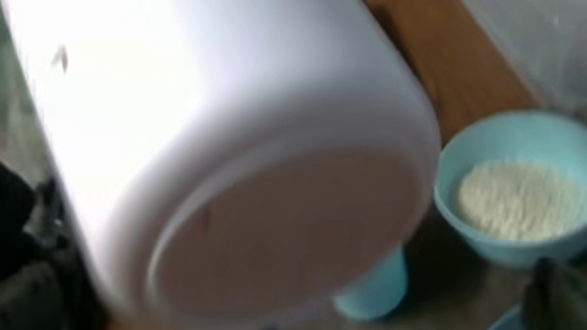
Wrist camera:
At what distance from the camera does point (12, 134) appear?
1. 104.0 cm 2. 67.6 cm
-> 1. 104.0 cm
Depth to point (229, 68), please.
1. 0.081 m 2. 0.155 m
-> 1. 0.081 m
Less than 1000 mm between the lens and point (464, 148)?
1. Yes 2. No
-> 1. Yes
